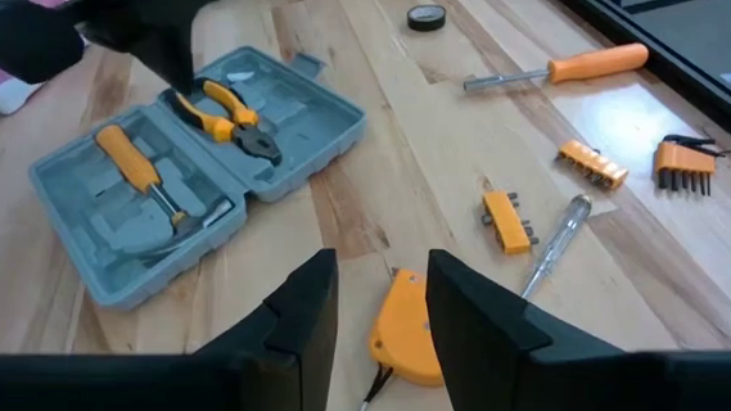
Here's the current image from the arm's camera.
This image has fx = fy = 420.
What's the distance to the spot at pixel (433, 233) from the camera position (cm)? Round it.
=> 31 centimeters
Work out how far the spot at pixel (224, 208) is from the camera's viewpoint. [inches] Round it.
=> 12 inches
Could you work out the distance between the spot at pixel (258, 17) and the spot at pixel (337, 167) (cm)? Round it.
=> 31 centimeters
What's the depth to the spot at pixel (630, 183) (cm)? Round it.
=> 32 centimeters
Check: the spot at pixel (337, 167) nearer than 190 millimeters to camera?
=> No
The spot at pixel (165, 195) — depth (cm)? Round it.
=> 34 centimeters
